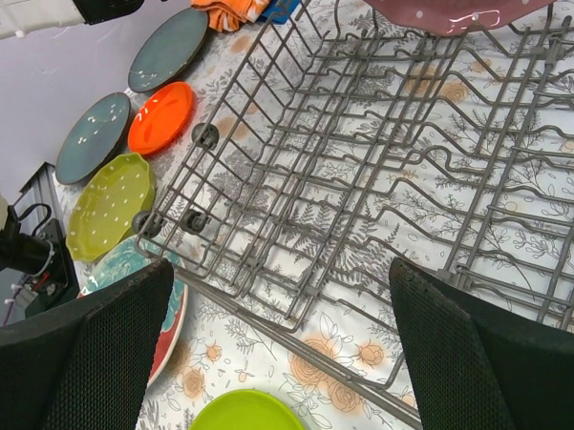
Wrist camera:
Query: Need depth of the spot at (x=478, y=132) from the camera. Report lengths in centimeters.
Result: 35.0 centimeters.
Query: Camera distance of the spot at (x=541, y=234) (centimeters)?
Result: 28.8 centimeters.
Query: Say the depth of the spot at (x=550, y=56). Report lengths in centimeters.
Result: 34.3 centimeters.
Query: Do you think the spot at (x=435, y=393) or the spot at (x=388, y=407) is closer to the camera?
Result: The spot at (x=435, y=393).
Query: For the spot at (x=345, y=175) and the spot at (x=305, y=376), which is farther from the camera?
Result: The spot at (x=345, y=175).
